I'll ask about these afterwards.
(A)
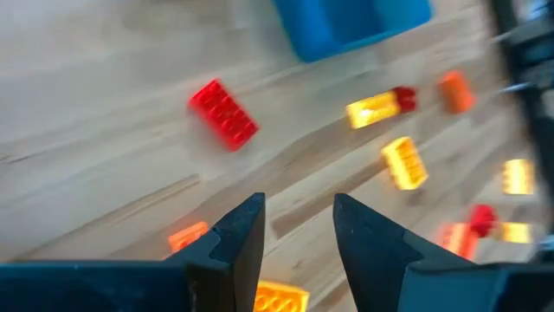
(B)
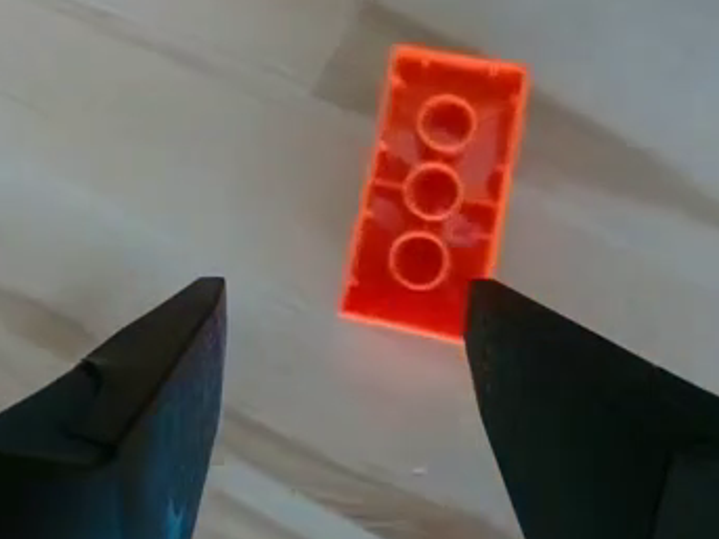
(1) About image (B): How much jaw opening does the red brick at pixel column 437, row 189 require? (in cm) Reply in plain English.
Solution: Just about 3.2 centimetres.
